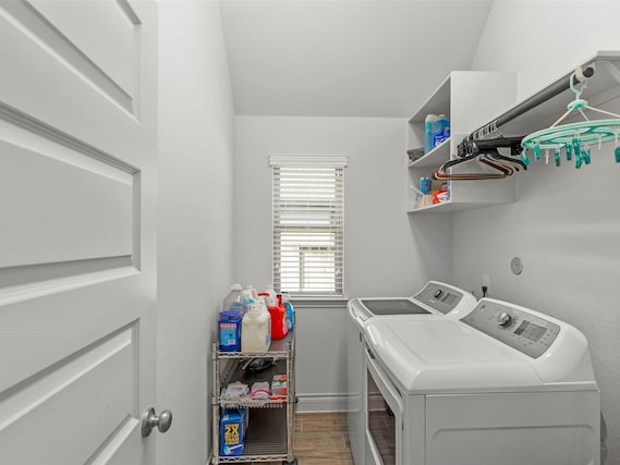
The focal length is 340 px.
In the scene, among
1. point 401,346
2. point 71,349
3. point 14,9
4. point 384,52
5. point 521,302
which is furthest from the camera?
point 384,52

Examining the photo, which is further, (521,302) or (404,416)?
(521,302)

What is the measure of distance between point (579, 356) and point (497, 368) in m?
0.29

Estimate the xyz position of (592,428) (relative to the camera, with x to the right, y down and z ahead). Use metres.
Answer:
(0.92, 0.64, 1.10)

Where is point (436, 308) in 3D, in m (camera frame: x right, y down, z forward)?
(0.77, 0.47, 2.09)

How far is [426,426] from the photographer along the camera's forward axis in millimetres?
1085

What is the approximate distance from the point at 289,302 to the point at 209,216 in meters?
1.03

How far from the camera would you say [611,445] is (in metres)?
1.26

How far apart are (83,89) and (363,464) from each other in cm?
189

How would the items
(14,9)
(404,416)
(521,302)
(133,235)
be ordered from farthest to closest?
1. (521,302)
2. (404,416)
3. (133,235)
4. (14,9)

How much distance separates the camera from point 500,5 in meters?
2.03

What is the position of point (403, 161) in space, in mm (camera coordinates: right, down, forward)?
(737, -555, 2691)

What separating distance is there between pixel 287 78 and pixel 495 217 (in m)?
1.68

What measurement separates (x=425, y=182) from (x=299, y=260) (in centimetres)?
110

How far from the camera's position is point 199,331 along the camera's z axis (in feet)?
5.41

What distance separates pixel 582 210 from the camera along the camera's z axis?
140 centimetres

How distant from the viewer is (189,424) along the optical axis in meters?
1.49

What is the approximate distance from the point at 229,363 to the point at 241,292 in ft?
1.58

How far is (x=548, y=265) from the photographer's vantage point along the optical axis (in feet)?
5.25

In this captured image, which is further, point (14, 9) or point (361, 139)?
point (361, 139)

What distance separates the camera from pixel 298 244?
2683mm

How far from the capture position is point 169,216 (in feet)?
4.07

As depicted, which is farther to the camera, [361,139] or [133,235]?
[361,139]
